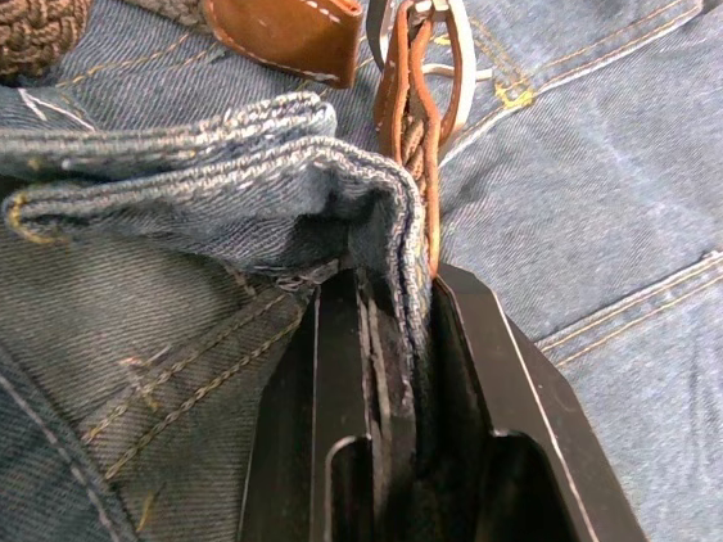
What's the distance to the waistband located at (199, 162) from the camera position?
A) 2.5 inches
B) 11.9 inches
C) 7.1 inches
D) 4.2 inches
A) 2.5 inches
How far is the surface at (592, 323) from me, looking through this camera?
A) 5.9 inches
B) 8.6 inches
A) 5.9 inches
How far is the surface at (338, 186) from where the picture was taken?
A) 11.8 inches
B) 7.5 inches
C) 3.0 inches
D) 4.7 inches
C) 3.0 inches
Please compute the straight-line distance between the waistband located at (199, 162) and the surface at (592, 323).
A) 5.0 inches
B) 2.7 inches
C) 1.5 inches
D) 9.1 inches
A) 5.0 inches
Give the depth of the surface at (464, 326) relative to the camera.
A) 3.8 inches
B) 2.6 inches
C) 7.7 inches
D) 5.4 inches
B) 2.6 inches
